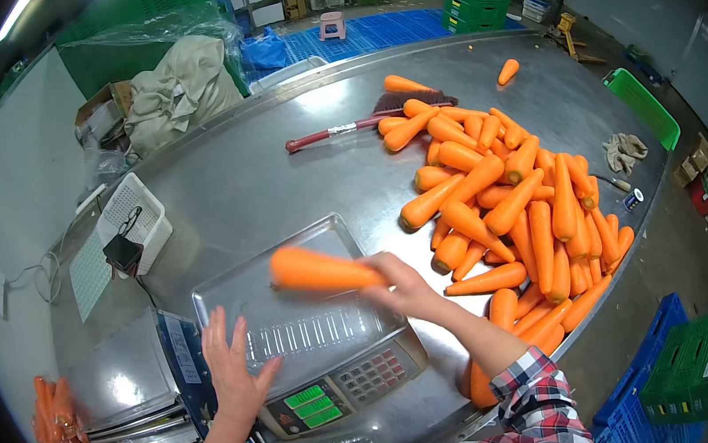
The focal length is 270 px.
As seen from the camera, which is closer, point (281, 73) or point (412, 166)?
point (412, 166)

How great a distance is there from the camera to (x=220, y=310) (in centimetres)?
30.3

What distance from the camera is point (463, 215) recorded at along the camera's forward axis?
0.501 meters

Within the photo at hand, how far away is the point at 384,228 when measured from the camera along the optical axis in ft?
1.996

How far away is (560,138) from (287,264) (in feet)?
2.997

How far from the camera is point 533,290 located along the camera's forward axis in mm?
471

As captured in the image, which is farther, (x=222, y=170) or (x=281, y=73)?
(x=281, y=73)

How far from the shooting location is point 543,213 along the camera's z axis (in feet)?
1.466

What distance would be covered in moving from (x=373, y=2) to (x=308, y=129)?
3629 mm

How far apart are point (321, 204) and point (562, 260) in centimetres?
55.4

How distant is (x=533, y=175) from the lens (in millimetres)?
460

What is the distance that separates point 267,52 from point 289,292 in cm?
215.8

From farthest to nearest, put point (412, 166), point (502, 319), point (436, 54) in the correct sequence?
point (436, 54) → point (412, 166) → point (502, 319)

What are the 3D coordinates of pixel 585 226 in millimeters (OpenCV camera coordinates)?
(515, 17, 448)

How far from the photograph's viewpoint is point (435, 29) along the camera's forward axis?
2.194 m

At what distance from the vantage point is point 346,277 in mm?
370

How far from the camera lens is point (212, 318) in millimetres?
300

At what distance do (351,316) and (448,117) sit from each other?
0.569 m

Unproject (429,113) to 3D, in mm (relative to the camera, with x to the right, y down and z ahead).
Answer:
(195, -282, 655)

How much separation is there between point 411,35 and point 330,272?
2.605 meters

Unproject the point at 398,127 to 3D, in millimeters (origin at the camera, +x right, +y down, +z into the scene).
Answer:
(114, -246, 680)

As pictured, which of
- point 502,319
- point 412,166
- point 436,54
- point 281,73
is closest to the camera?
point 502,319
